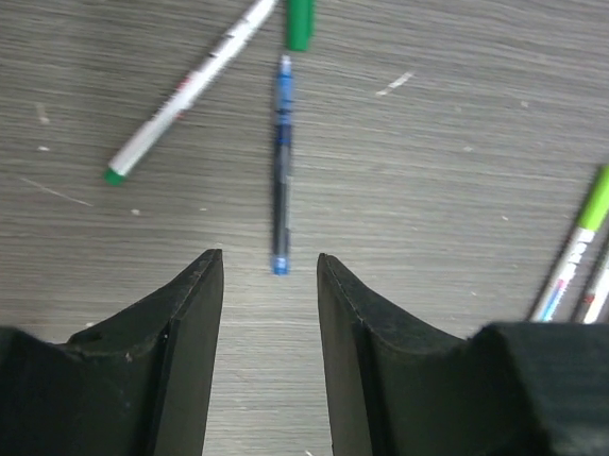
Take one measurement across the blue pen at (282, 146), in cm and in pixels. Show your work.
Actual size ≈ 12.0 cm
Opposite edges: (280, 274), (285, 54)
Size in the image = √((285 - 280)² + (274 - 54)²) = 220 px
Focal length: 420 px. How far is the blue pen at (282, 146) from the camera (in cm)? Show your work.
Distance from the camera = focal length × actual size / size in the image = 420 × 12.0 / 220 = 22.9 cm
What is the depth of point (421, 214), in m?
0.252
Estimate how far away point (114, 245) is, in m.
0.229
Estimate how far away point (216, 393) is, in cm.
26.2
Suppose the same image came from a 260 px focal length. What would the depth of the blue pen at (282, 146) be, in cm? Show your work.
Distance from the camera = focal length × actual size / size in the image = 260 × 12.0 / 220 = 14.2 cm
